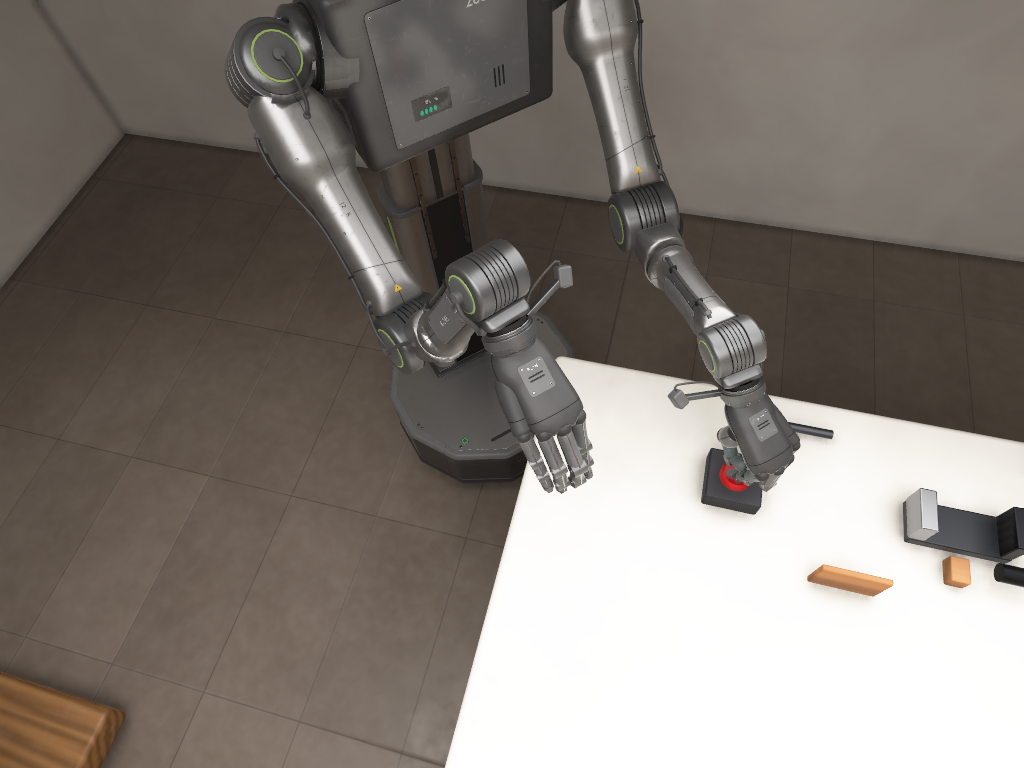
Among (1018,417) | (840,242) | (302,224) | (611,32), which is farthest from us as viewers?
(302,224)

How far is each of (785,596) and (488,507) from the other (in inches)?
46.43

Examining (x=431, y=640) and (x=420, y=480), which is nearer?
(x=431, y=640)

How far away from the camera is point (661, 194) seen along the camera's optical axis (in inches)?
43.38

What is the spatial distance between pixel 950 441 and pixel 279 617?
1.767 metres

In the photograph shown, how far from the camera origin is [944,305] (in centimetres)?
238.2

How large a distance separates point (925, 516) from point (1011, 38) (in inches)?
63.56

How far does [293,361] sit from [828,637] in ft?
6.467

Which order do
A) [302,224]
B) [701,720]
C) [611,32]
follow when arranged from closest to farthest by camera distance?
1. [701,720]
2. [611,32]
3. [302,224]

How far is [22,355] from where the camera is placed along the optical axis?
250.8cm

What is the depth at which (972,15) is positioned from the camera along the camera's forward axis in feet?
5.947

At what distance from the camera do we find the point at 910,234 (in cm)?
248.3

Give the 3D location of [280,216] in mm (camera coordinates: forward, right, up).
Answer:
(2802, -982, 711)

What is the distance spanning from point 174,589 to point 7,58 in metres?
2.148

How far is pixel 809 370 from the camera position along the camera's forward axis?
7.477 feet

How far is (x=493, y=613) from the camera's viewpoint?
3.422 feet

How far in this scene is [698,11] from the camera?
1.990 metres

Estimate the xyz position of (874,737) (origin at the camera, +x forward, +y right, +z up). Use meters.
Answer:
(0.928, 0.509, -0.497)

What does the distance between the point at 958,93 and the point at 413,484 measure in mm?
2068

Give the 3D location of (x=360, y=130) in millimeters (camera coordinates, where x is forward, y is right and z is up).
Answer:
(1030, -236, 395)

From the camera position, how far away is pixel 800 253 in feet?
8.333

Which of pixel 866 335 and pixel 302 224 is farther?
pixel 302 224

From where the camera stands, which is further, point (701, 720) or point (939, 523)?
point (939, 523)
